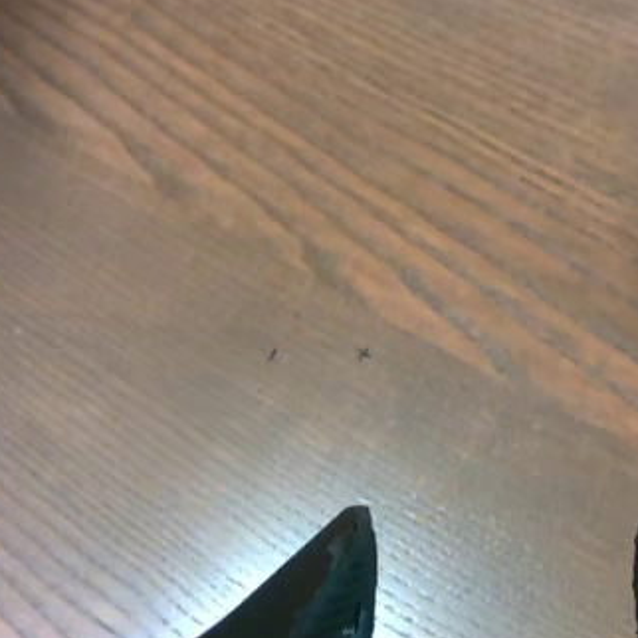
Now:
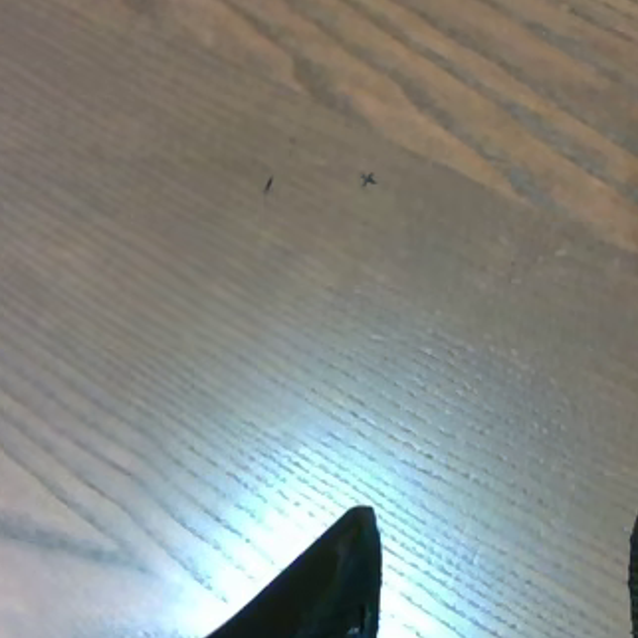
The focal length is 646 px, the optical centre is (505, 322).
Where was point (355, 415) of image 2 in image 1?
hidden
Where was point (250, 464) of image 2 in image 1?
hidden
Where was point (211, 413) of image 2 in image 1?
[201, 571]
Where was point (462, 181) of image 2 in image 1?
[448, 358]
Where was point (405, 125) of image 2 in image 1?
[399, 307]
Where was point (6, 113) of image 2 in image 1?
[38, 281]
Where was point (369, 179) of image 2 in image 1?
[364, 353]
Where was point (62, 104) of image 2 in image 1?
[90, 274]
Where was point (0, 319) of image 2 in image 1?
[6, 473]
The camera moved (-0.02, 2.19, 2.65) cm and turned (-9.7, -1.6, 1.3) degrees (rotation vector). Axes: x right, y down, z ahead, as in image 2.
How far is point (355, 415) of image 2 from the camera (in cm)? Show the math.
In image 1: hidden, so can't triangulate
Estimated depth ~ 22.8 cm
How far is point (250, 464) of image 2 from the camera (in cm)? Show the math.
In image 1: hidden, so can't triangulate
Estimated depth ~ 23.1 cm
